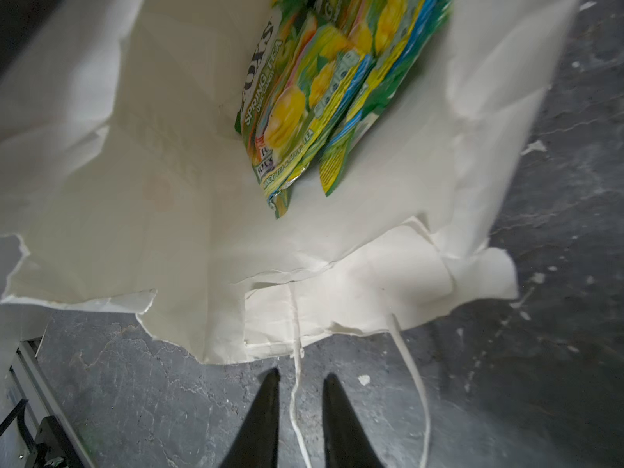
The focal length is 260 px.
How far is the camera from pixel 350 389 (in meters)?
0.175

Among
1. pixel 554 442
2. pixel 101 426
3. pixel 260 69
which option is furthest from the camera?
pixel 101 426

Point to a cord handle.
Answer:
(296, 324)

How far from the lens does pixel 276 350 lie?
0.673ft

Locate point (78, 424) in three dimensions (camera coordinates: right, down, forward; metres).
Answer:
(-0.288, 0.222, 0.310)

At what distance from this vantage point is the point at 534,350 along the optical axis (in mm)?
140

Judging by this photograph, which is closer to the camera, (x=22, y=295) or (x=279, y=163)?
(x=22, y=295)

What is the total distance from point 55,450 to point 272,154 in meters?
0.426

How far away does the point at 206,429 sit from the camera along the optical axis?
0.220 m

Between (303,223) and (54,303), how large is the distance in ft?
0.526

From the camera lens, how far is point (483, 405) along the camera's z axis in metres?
0.143

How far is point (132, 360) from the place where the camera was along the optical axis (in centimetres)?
29.1

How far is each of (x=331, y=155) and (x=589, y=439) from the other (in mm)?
194

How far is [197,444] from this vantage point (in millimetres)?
221

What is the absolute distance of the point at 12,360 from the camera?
45.5cm

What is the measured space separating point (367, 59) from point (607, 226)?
0.151 meters

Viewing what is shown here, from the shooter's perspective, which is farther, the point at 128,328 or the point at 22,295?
the point at 128,328

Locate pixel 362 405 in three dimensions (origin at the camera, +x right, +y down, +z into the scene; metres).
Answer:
(0.032, 0.103, 0.169)
